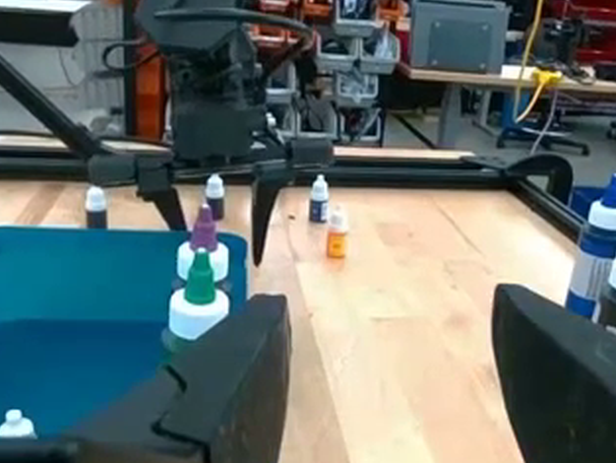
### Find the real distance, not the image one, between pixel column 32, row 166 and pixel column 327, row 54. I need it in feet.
~5.5 feet.

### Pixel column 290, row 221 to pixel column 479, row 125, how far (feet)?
~10.4 feet.

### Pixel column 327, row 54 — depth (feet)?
~7.4 feet.

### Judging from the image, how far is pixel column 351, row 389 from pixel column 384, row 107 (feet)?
~7.0 feet.

